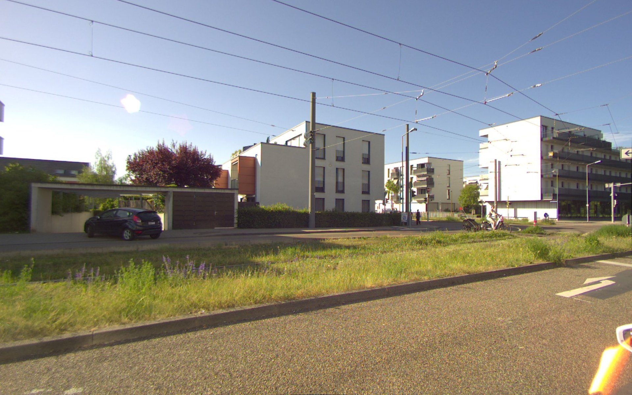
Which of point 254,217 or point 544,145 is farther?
point 544,145

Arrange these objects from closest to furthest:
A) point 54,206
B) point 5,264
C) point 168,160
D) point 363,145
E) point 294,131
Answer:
1. point 5,264
2. point 54,206
3. point 168,160
4. point 294,131
5. point 363,145

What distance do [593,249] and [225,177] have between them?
33602 mm

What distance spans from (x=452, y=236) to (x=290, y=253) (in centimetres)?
812

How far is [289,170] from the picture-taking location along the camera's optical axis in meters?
28.3

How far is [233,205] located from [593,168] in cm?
7114

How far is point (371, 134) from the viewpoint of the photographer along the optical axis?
33356 mm

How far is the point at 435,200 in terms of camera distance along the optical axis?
76.6 metres

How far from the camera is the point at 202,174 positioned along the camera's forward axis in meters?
27.3

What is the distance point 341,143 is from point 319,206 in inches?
251

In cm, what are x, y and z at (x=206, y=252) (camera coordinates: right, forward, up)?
(-334, 964, -152)

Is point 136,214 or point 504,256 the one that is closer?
point 504,256

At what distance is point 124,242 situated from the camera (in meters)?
12.4

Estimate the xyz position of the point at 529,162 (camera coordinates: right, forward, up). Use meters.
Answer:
(35.09, 53.94, 6.02)

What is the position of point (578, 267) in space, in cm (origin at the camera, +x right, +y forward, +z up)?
(612, 764, -154)

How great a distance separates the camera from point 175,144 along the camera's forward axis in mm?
27868

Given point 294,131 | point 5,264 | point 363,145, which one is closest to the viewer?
point 5,264

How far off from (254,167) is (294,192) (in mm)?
3964

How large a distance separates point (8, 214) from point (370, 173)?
27.2 meters

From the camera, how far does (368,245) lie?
39.1 ft

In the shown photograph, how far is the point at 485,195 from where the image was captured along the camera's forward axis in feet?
199

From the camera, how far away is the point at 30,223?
16925 millimetres

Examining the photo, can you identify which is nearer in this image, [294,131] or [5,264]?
[5,264]
